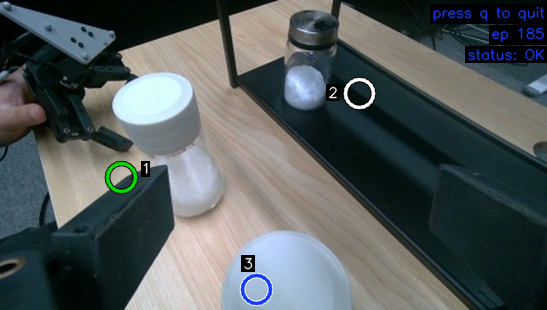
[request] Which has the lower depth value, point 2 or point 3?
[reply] Point 3 is the nearer one.
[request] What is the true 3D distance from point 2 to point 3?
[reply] About 326mm.
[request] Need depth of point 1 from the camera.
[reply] Approximately 309mm.
